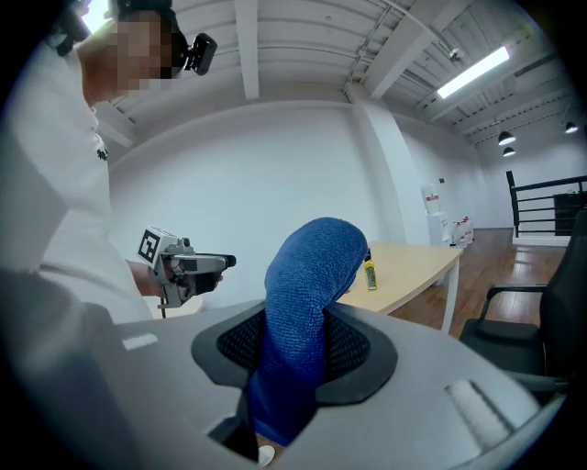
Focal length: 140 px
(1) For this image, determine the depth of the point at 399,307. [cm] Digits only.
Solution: 44.8
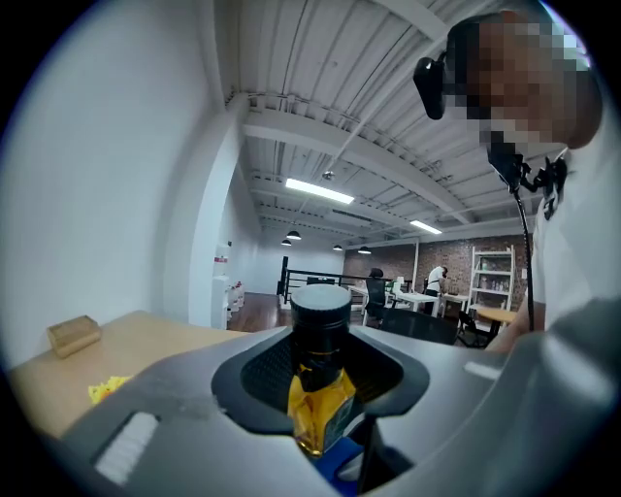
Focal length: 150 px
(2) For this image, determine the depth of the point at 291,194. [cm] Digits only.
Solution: 327.4
